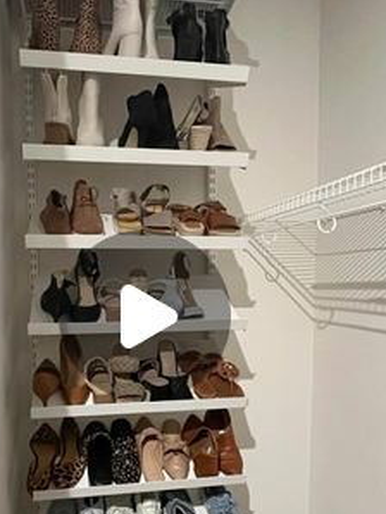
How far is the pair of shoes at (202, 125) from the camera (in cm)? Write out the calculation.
Endpoints: (178, 145), (235, 145)
Actual span ≈ 14.9 cm
Span in pixels = 235 - 178 = 57 px
Focal length ≈ 500 px
Distance from the camera = focal length * actual span / span in pixels = 500 * 14.9 / 57 = 130.7 cm
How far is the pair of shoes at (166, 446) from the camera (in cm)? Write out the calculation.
Endpoints: (147, 419), (148, 482)
Actual span ≈ 17.1 cm
Span in pixels = sqrt((148 - 147)^2 + (482 - 419)^2) = 63 px
Distance from the camera = focal length * actual span / span in pixels = 500 * 17.1 / 63 = 135.7 cm
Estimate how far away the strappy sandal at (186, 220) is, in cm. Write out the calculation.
Endpoints: (173, 220), (204, 220)
Actual span ≈ 7.9 cm
Span in pixels = 204 - 173 = 31 px
Distance from the camera = focal length * actual span / span in pixels = 500 * 7.9 / 31 = 127.4 cm
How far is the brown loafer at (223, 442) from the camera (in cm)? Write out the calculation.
Endpoints: (215, 409), (234, 475)
Actual span ≈ 19.1 cm
Span in pixels = sqrt((234 - 215)^2 + (475 - 409)^2) = 69 px
Distance from the camera = focal length * actual span / span in pixels = 500 * 19.1 / 69 = 138.4 cm
